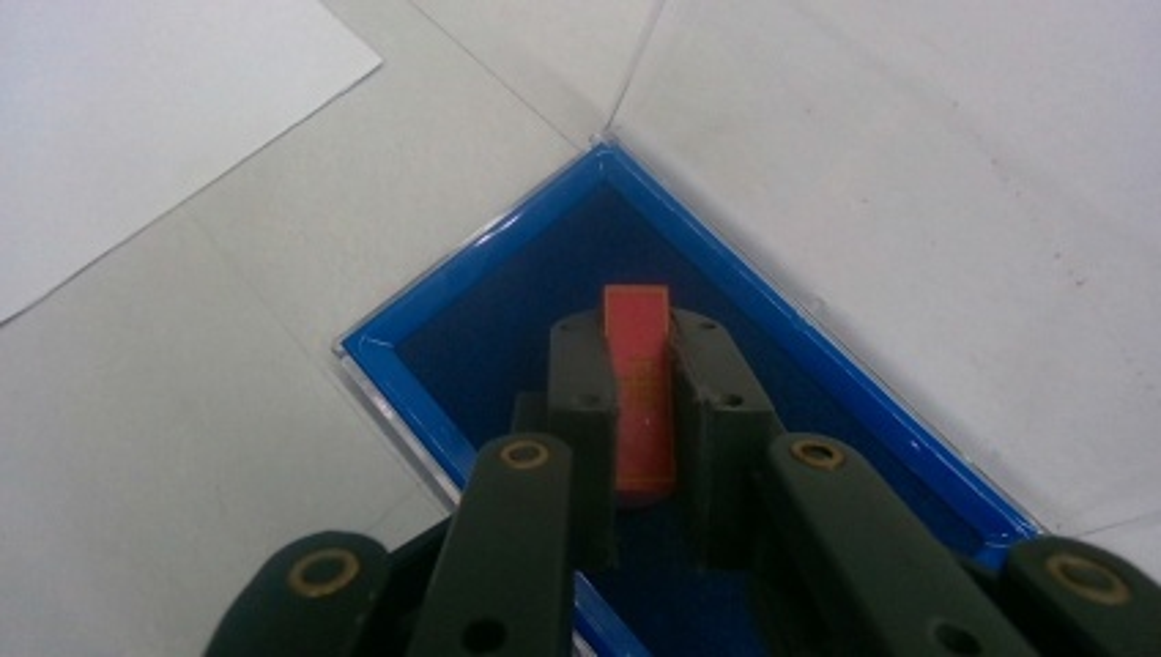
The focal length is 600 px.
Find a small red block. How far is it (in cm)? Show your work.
Pixel: (636, 376)
Endpoints: (637, 285), (641, 501)
Size in the image = sqrt((641 - 637)^2 + (501 - 285)^2) = 216 px
True size ≈ 3.8 cm
Depth = focal length * true size / size in the image = 600 * 3.8 / 216 = 10.6 cm
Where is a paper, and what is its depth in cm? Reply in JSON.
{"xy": [135, 124], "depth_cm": 17.0}
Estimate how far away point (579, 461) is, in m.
0.079
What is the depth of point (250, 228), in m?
0.159
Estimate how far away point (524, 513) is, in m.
0.061
